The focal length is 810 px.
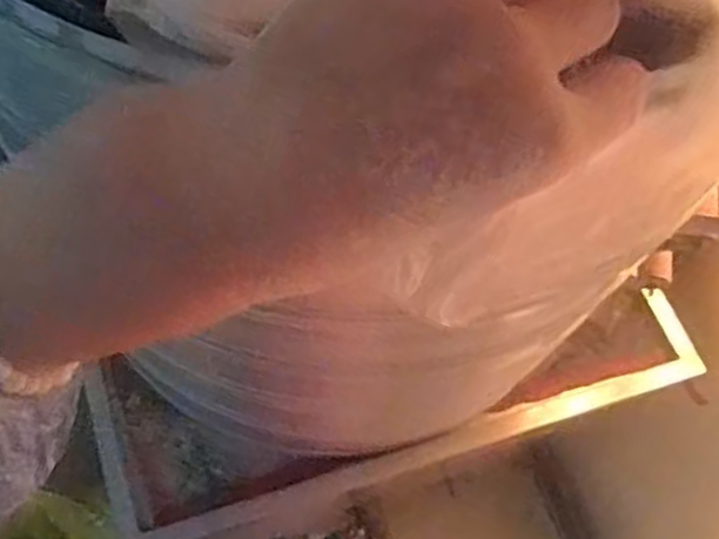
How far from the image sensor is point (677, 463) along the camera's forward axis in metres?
1.045

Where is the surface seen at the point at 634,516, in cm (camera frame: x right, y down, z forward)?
(36.2, 33.2, 116.0)

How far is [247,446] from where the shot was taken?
2.609 ft

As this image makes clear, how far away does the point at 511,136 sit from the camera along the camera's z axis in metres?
0.196

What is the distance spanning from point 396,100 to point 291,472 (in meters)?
0.660

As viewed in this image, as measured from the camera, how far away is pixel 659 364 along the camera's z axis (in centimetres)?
87.3

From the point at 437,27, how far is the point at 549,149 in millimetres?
39

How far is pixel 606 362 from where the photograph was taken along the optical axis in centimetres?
88.2

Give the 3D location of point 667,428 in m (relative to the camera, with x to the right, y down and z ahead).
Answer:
(0.363, 0.190, 1.040)

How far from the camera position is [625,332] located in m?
0.887

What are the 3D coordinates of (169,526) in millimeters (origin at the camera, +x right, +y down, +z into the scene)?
(-188, 248, 769)

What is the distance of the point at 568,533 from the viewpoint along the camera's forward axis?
1456 mm

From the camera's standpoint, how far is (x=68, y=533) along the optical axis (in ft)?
3.756

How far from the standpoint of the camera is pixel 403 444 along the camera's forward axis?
32.32 inches

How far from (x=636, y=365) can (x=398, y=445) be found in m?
0.261

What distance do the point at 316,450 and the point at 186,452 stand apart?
133 mm
